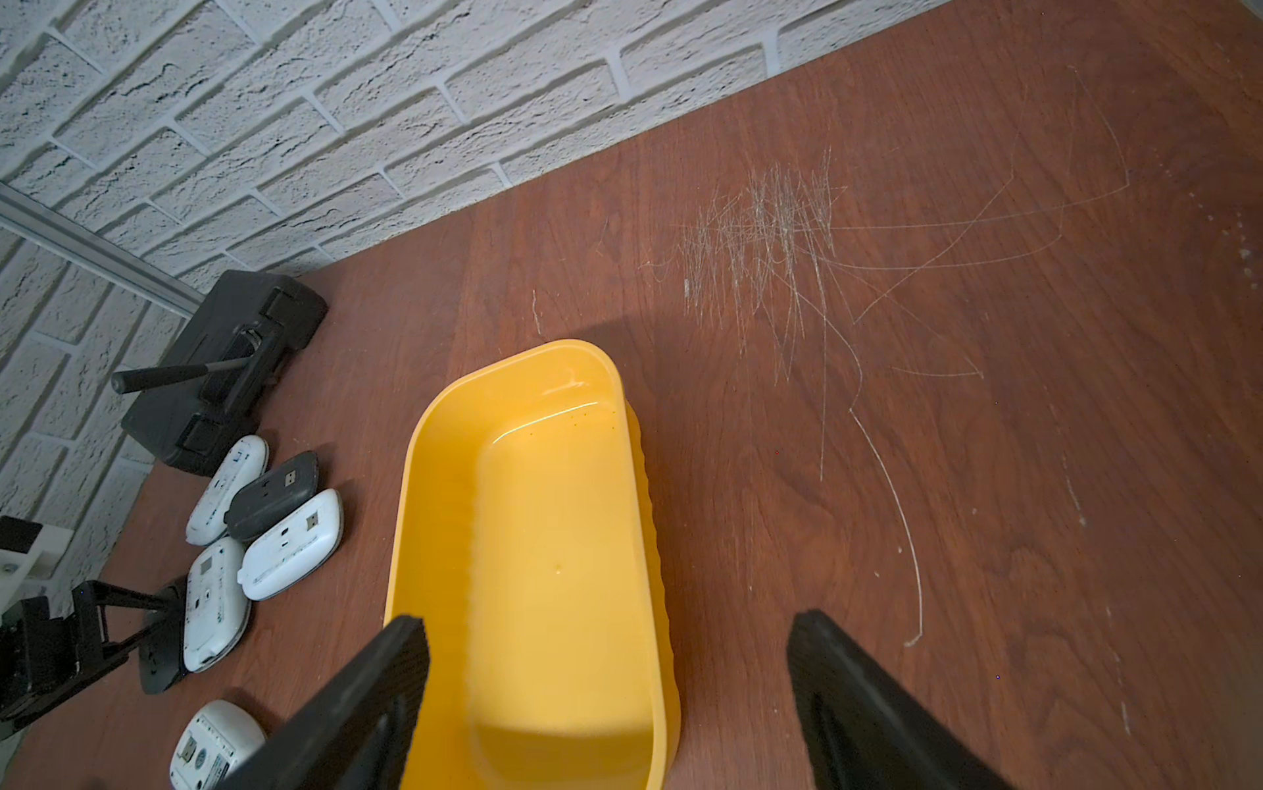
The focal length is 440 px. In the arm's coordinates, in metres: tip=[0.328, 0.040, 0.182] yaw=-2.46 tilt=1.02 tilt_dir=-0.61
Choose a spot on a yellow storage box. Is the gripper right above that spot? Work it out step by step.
Yellow storage box: at (546, 547)
Spot straight below the gripper: (742, 645)
Gap right in the image ~ -0.125 m
Gap up in the image ~ 0.055 m
Image right, in the arm's axes = (cos(yaw), sin(yaw)) = (cos(-2.46), sin(-2.46)) = (-0.777, -0.630)
Image up, in the arm's axes = (-sin(yaw), cos(yaw)) = (0.630, -0.777)
Move = gap right * image right + gap up * image up = -0.125 * (-0.777, -0.630) + 0.055 * (0.630, -0.777) = (0.132, 0.036) m
New position = tip + move = (0.328, 0.040) + (0.132, 0.036) = (0.460, 0.076) m
Length of the move = sqrt(0.132**2 + 0.036**2) = 0.137 m
Lined up (within 0.02 m)? 0.137 >= 0.02, so no
